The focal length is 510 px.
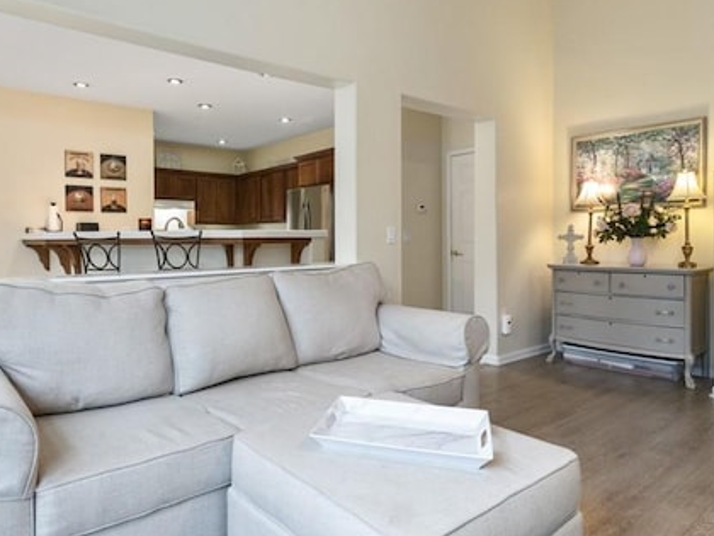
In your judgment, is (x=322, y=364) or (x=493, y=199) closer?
(x=322, y=364)

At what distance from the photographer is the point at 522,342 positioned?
4.69 meters

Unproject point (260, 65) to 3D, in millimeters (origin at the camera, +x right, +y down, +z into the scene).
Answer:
(-535, -1120, 2715)

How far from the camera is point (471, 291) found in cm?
559

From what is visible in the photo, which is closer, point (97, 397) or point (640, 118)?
point (97, 397)

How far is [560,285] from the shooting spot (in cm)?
445

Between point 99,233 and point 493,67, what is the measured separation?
358 centimetres

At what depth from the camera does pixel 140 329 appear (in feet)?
6.26

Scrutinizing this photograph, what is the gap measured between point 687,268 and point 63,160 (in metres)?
5.65

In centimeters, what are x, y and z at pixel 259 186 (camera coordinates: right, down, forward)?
(-155, -129, 783)

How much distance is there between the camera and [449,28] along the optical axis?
380cm

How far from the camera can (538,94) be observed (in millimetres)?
4726

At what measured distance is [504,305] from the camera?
4468mm

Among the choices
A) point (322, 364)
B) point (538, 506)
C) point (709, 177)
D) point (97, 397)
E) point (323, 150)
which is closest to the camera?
point (538, 506)

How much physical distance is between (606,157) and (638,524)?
3.30 metres

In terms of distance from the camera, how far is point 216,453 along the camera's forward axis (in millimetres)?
1576

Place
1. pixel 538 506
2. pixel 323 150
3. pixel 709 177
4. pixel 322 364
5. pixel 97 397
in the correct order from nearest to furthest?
pixel 538 506
pixel 97 397
pixel 322 364
pixel 709 177
pixel 323 150

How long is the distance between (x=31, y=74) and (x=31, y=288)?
3.47m

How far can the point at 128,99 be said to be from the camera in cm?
516

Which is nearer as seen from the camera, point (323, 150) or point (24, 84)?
point (24, 84)

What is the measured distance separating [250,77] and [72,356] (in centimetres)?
343

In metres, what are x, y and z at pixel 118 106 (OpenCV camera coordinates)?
(-2.70, -1.82, 5.41)

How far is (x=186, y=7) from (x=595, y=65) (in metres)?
3.71
